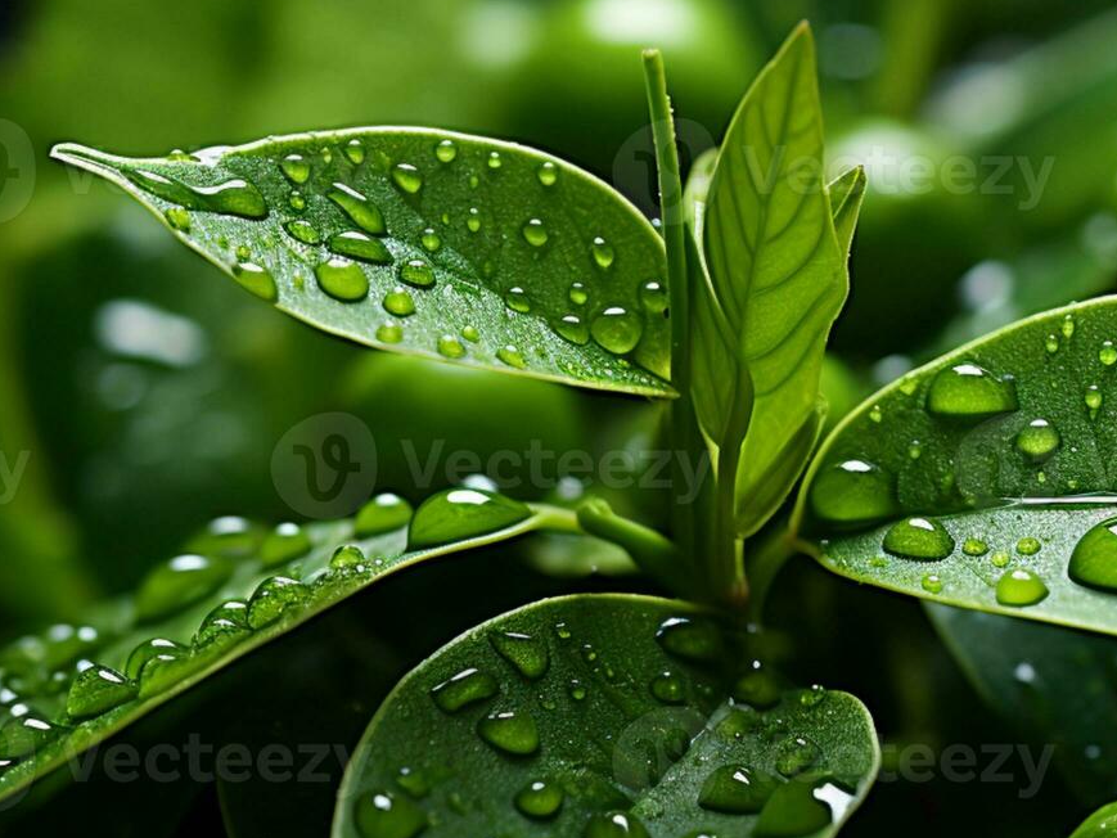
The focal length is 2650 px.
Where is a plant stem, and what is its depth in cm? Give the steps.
Pixel: (678, 306)
Edges: (658, 53), (697, 567)
Size in the image = √((697 - 658)² + (567 - 53)²) = 515 px
Real size ≈ 3.3 cm
Distance from the camera = focal length × real size / size in the image = 2650 × 3.3 / 515 = 17.0 cm
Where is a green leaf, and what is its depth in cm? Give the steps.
Pixel: (428, 247)
Edges: (54, 151), (666, 310)
Size in the image = √((666 - 54)² + (310 - 151)²) = 632 px
Real size ≈ 4.0 cm
Distance from the camera = focal length × real size / size in the image = 2650 × 4.0 / 632 = 16.8 cm
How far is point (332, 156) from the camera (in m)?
0.17
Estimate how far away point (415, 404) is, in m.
0.20
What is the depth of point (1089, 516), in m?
0.16
